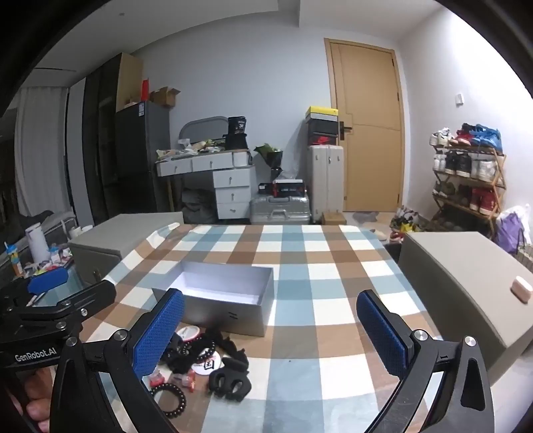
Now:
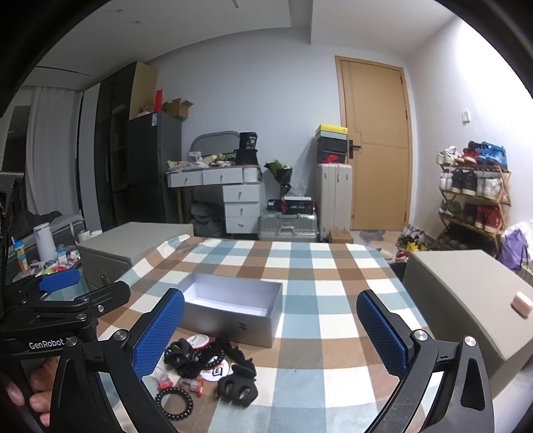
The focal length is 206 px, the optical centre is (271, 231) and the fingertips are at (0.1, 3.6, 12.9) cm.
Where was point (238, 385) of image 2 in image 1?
[231, 379]
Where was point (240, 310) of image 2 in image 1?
[230, 299]
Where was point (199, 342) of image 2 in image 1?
[189, 334]
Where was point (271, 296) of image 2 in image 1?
[263, 282]
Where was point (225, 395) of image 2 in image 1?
[218, 390]
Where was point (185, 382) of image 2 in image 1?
[177, 377]
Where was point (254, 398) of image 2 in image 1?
[247, 392]
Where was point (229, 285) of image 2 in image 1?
[219, 273]
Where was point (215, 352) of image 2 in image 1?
[206, 344]
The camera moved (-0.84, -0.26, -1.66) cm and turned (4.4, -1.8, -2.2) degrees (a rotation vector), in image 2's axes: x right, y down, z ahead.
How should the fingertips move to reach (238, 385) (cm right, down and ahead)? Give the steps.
Same point in image 1: (231, 379)
Lens distortion: too large to triangulate
Estimated depth: about 18.2 cm
Right of the camera: about -3.7 cm
Down from the camera: about 17.4 cm
Offset = (right, down, depth) - fingertips = (-3.7, 17.4, 18.2) - (0.1, 3.6, 12.9) = (-3.8, 13.8, 5.3) cm
Is that point where the fingertips would close? no
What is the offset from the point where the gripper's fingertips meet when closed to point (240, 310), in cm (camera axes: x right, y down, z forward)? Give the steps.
Same point in image 1: (230, 299)
Lens distortion: small
Without the rotation = (230, 299) rotated by (-4.4, 1.8, 2.2) degrees = (233, 315)
Parallax in x = 233 - 240 = -7 px, too small to triangulate
Estimated depth: about 36.0 cm
Right of the camera: about -5.9 cm
Down from the camera: about 14.8 cm
Offset = (right, down, depth) - fingertips = (-5.9, 14.8, 36.0) - (0.1, 3.6, 12.9) = (-6.0, 11.2, 23.1) cm
Is that point where the fingertips would close? no
